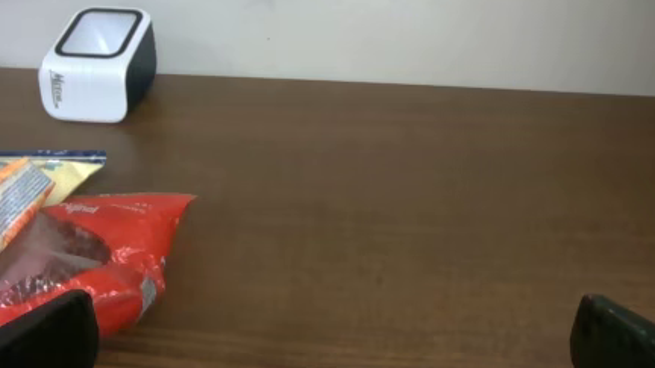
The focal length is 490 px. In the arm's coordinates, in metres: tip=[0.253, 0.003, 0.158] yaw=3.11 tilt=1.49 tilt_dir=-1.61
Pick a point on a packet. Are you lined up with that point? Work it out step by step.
Packet: at (79, 265)
Spot straight below the gripper: below the picture
Gap right in the picture ≈ -0.138 m
Gap up in the picture ≈ 0.139 m
Picture right, in the arm's axes = (cos(yaw), sin(yaw)) = (cos(3.11), sin(3.11)) = (-1.000, 0.032)
Picture up, in the arm's axes = (-sin(yaw), cos(yaw)) = (-0.032, -1.000)
Move = gap right × picture right + gap up × picture up = -0.138 × (-1.000, 0.032) + 0.139 × (-0.032, -1.000) = (0.134, -0.143) m
Goal = tip + move = (0.253, 0.003) + (0.134, -0.143) = (0.387, -0.140) m
Length of the move = √(0.134² + (-0.143)²) = 0.196 m
Lined up (within 0.02 m)? 0.196 ≥ 0.02, so no
